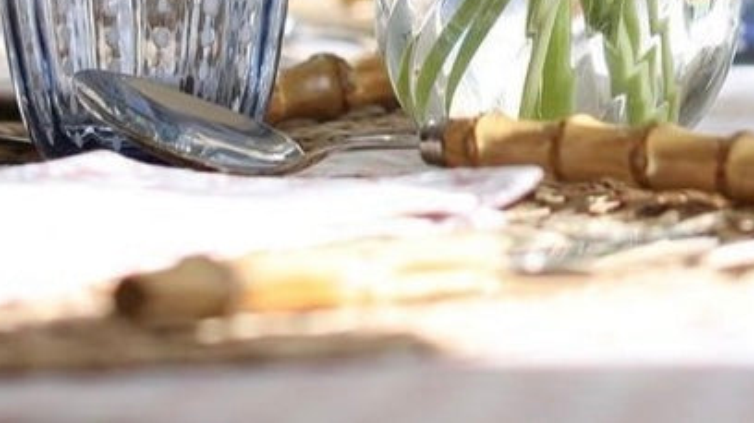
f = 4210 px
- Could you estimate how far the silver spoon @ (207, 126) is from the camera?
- I'd estimate 39.4in.
